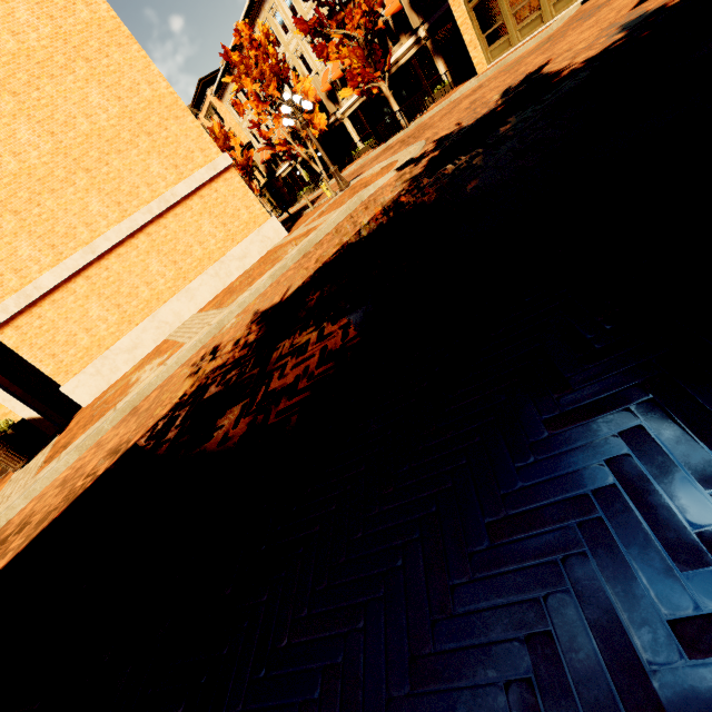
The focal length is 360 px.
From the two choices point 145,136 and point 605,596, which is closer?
point 605,596

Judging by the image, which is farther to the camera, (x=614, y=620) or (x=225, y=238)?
(x=225, y=238)

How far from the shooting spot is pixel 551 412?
143 cm

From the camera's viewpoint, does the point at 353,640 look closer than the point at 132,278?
Yes

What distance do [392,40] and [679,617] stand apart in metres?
31.2

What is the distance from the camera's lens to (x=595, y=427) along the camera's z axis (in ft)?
4.19

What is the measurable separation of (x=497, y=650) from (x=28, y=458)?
11796 mm

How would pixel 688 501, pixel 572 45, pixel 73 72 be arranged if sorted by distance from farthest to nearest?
pixel 73 72 > pixel 572 45 > pixel 688 501

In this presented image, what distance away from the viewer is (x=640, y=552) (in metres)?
0.96

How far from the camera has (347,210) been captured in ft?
30.2

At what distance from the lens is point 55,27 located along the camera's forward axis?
1035cm

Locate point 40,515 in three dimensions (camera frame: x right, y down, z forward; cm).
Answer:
(-442, 224, 499)

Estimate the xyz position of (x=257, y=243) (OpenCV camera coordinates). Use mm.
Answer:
(-3829, -4391, 13844)

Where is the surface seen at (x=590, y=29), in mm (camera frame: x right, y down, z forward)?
(5417, -7552, 8234)

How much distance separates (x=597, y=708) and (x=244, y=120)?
48.0 metres

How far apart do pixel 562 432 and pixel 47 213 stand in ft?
46.7

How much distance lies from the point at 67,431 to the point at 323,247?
8.32 meters

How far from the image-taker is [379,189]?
30.0ft

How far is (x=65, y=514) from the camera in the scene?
4.34m

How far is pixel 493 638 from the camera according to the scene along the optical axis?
3.30ft

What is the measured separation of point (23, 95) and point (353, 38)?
16.6m

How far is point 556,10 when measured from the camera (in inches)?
575

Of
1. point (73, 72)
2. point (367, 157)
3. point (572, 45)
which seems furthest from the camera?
point (367, 157)
